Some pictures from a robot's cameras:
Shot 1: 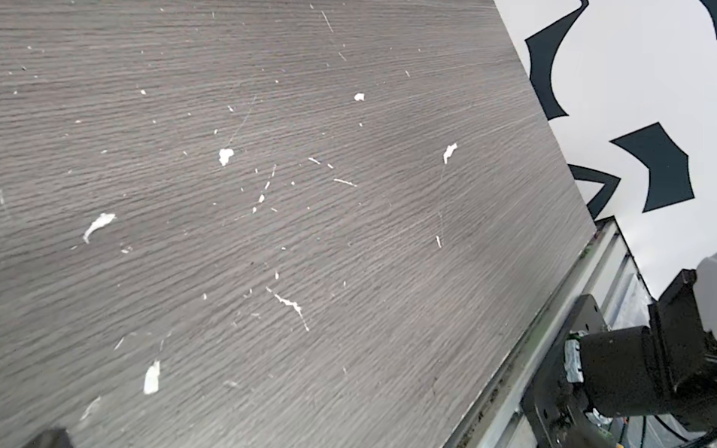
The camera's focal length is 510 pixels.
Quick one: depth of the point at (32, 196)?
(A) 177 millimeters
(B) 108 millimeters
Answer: A
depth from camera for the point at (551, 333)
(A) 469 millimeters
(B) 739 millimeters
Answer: A
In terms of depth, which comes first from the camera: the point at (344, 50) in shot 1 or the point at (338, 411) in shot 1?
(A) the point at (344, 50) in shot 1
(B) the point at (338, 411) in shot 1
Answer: B
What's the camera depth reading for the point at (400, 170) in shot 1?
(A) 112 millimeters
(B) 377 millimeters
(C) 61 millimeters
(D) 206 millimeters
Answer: B
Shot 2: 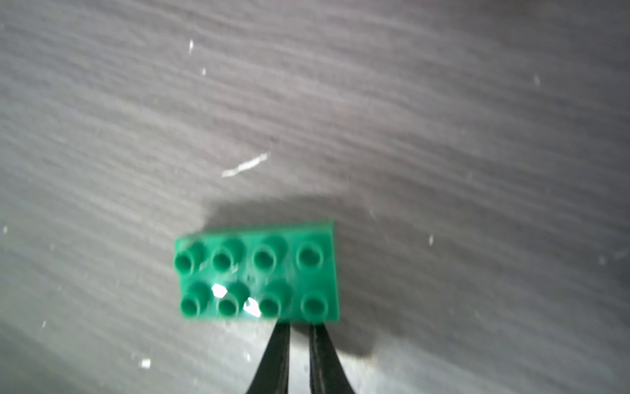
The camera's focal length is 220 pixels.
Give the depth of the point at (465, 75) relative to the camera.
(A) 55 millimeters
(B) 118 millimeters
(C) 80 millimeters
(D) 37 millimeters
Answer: C
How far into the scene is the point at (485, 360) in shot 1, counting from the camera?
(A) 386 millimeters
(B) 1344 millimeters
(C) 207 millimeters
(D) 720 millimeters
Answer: A
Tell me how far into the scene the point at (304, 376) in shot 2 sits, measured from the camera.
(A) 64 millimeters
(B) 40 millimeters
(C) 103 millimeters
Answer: C
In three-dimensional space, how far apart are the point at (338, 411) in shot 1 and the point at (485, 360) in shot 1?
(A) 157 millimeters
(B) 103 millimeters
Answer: A
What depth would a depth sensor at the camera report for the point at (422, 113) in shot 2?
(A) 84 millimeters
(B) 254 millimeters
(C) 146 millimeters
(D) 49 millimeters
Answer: A
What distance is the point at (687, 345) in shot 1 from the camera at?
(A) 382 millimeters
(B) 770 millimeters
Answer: A
